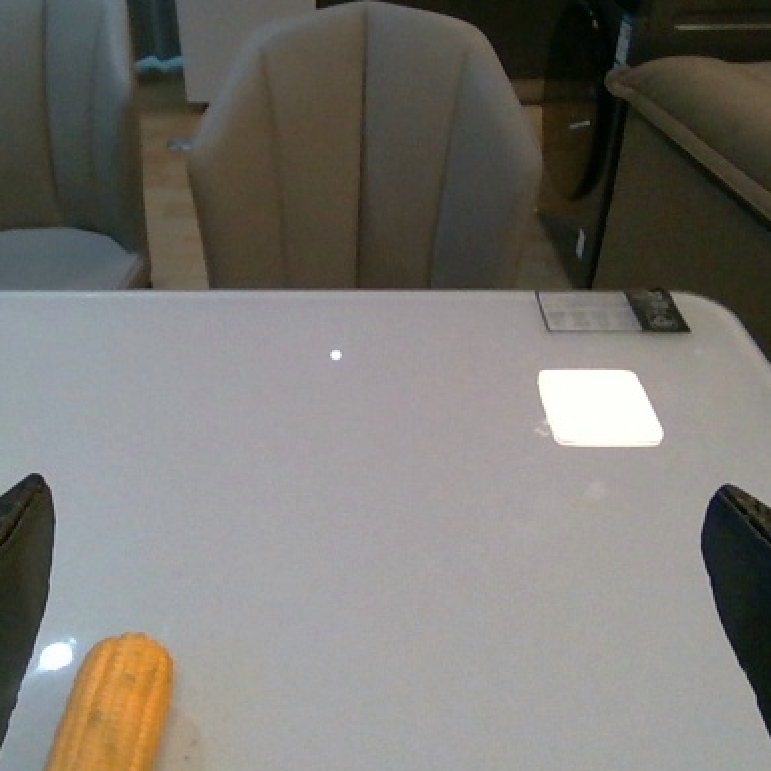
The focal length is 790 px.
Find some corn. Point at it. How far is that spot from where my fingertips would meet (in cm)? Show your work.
Where the fingertips would meet: pixel (374, 508), depth ≈ 10.0 cm
Corn: pixel (102, 754), depth ≈ 36.5 cm
Forward = object depth - fingertip depth = 36.5 - 10.0 = 26.5 cm
Right of the fingertips ≈ -10.6 cm
Down from the fingertips ≈ 17.4 cm
Distance = sqrt(forward^2 + right^2 + down^2) = sqrt(26.5^2 + (-10.6)^2 + 17.4^2) = 33.4 cm
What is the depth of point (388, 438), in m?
0.644
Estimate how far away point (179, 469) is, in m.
0.613
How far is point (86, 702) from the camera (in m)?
0.385
